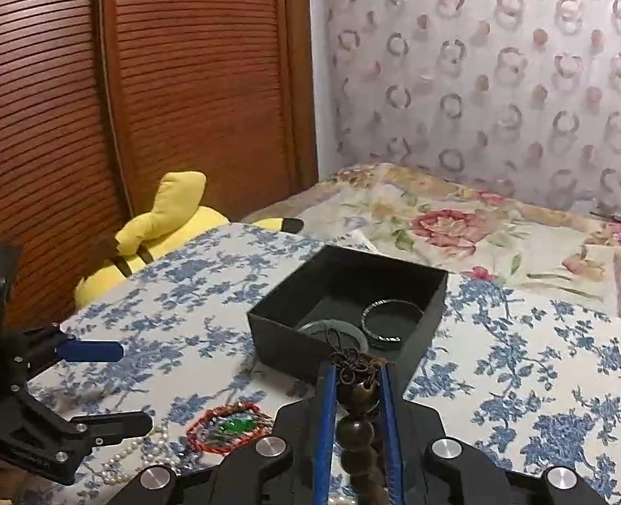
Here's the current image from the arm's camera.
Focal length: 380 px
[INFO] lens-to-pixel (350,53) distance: 82.6 inches
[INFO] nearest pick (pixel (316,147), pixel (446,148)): Pixel (446,148)
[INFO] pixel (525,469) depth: 7.6 inches
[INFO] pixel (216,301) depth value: 16.4 inches
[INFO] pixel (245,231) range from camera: 22.7 inches
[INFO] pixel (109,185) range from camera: 35.8 inches
